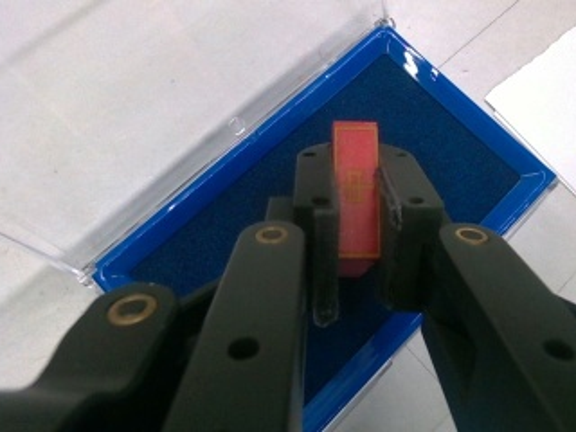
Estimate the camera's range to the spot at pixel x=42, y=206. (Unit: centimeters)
Estimated at 14.7 cm.
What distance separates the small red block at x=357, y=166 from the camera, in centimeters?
I'd estimate 10.5 cm.
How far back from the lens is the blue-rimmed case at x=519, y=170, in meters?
Around 0.127 m.
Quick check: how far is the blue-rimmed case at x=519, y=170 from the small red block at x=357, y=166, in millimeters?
Estimated: 64 mm.
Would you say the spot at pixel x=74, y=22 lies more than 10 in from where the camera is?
No
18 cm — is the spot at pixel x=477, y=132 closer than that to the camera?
Yes
